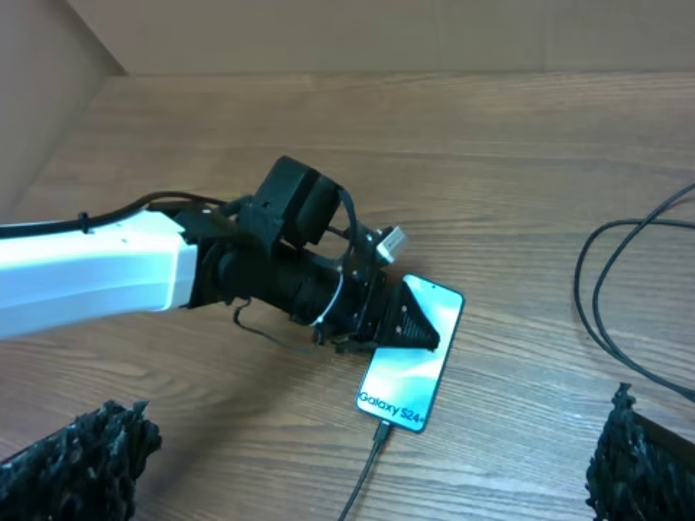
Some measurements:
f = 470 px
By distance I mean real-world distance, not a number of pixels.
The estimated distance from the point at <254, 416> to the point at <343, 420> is 10.8 cm.
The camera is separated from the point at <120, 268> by 30.9 cm.
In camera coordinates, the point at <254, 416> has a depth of 54.2 cm.
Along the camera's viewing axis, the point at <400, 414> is 48.0 cm out.
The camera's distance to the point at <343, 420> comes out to 50.6 cm.
